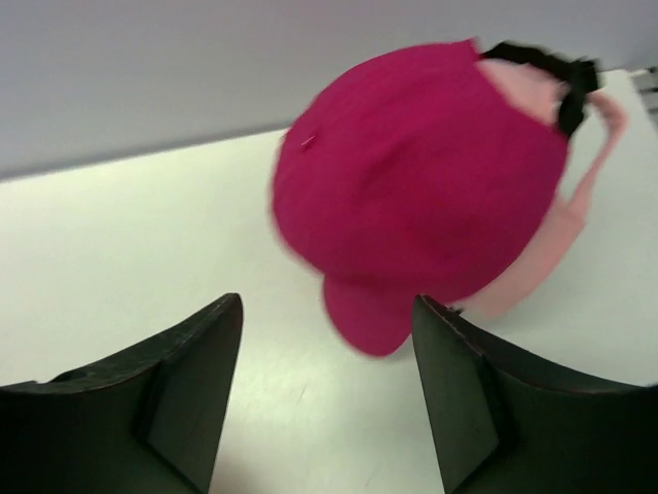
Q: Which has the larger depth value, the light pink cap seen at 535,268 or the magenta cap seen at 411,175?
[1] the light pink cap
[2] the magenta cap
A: [1]
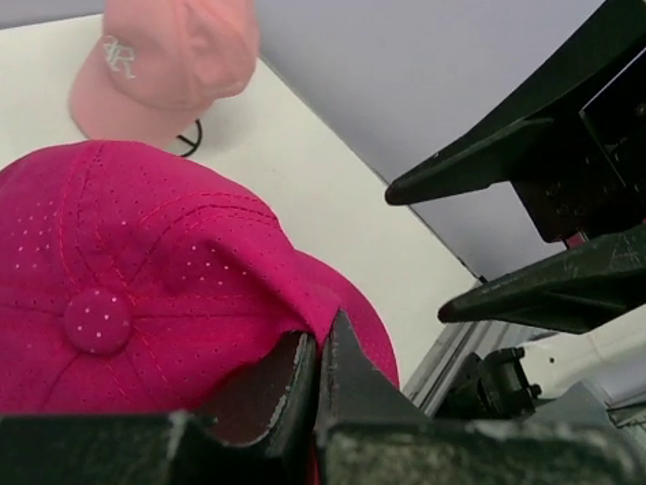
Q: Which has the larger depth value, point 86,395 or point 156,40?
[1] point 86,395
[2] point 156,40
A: [2]
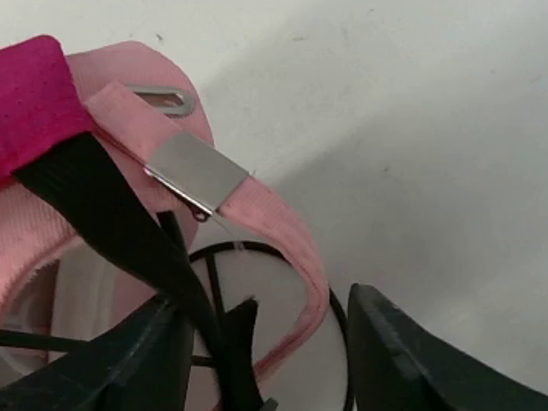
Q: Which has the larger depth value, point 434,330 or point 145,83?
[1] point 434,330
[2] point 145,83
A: [1]
